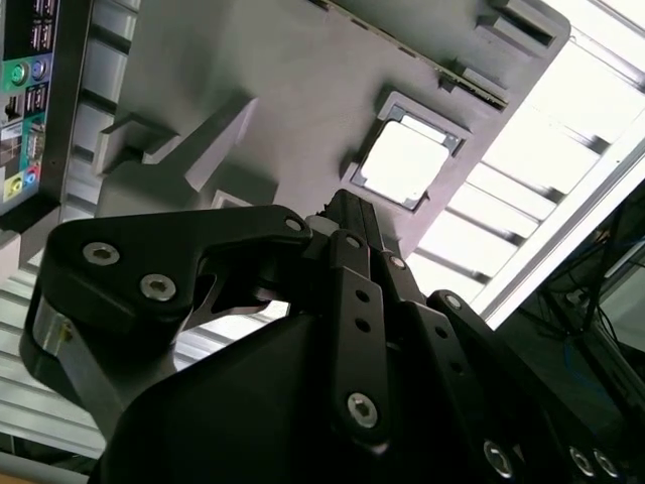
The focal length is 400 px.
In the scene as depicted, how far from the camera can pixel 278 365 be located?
0.237 ft

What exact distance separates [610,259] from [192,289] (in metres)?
1.24

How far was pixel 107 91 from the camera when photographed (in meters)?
0.24

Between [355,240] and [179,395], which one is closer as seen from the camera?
[179,395]

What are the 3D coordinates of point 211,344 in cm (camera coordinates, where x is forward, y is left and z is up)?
(35.8, 9.8, -9.4)

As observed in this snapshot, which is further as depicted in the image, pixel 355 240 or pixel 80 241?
pixel 355 240

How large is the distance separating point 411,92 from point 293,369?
20.4 cm

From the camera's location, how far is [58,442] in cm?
44.3

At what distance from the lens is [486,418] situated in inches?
2.84

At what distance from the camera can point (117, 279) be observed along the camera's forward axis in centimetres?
7.0

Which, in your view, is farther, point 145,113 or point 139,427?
point 145,113

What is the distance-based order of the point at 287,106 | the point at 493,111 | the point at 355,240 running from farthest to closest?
the point at 287,106 > the point at 493,111 > the point at 355,240

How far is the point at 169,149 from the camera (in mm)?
246

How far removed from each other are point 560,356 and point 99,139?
1729 millimetres

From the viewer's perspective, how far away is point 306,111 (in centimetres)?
24.3

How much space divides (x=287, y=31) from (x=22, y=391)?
1.402 feet

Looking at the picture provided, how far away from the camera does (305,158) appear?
258mm

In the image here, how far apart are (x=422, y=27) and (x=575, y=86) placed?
0.330 ft

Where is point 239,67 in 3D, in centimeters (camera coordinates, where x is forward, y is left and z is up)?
(23.1, 4.7, 10.0)

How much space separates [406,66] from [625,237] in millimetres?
1132

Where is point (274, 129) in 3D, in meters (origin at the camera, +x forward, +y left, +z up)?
(0.249, 0.029, 0.069)

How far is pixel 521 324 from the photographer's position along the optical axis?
1.41m

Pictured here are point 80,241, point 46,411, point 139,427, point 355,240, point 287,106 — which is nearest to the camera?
point 139,427
